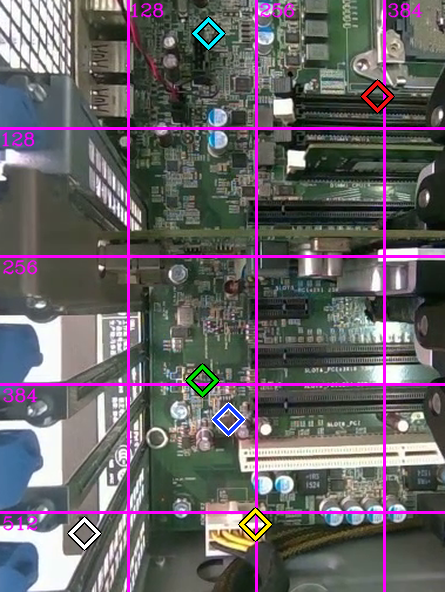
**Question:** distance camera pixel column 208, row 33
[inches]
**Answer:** 7.9 inches.

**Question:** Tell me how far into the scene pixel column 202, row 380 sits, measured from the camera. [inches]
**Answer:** 7.8 inches.

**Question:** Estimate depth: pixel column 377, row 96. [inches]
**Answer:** 7.9 inches.

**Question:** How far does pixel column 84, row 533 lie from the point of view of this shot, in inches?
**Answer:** 4.2 inches.

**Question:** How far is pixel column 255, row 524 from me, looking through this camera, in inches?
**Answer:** 6.8 inches.

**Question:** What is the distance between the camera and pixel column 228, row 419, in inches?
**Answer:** 7.7 inches.

